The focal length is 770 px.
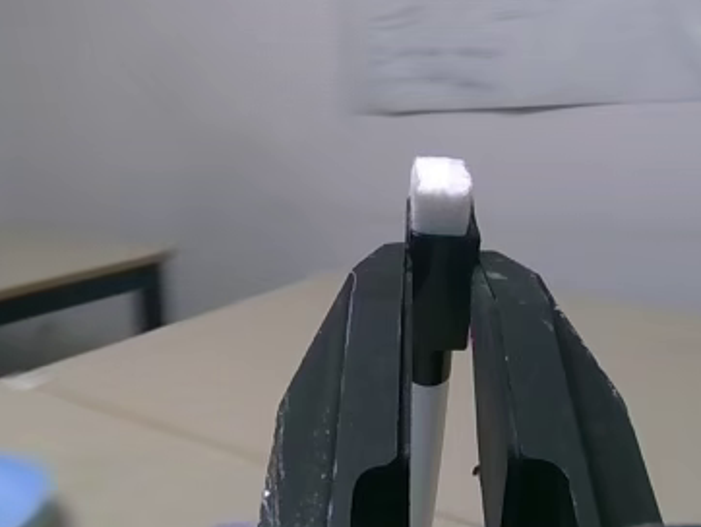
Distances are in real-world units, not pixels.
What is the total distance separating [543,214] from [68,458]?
1054 mm

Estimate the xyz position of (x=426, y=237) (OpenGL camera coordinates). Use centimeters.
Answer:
(1.2, 0.4, -11.8)

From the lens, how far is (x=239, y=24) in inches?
71.63

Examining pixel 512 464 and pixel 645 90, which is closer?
pixel 512 464

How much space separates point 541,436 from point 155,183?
6.893ft

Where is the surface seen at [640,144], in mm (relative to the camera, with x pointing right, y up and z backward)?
(515, 213, -1337)

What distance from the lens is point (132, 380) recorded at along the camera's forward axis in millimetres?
832

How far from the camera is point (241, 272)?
197.2cm

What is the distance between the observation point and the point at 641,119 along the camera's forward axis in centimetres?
132.6

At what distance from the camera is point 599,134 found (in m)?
1.38

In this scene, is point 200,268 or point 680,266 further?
point 200,268

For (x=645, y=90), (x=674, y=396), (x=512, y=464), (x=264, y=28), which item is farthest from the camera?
(x=264, y=28)

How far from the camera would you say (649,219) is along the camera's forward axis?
1.35m

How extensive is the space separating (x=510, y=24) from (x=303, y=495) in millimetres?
1463

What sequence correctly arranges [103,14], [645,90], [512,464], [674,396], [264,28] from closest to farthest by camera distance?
1. [512,464]
2. [674,396]
3. [645,90]
4. [264,28]
5. [103,14]

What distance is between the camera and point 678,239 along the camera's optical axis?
1.33 meters

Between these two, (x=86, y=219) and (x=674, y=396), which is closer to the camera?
(x=674, y=396)

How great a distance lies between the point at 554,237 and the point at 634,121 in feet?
0.87

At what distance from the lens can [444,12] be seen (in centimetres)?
149.6

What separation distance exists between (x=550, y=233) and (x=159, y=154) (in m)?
1.11

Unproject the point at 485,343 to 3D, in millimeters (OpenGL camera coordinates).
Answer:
(18, -11, -104)

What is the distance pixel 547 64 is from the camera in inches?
55.16

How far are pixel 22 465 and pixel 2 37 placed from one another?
220.0 centimetres
